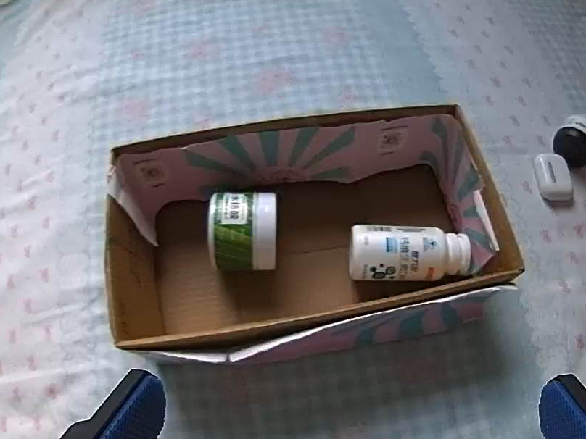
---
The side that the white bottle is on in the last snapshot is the right.
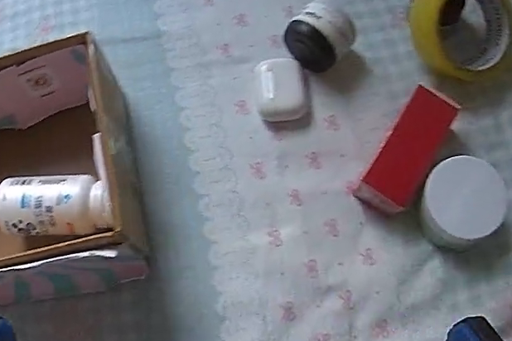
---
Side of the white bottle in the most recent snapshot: left.
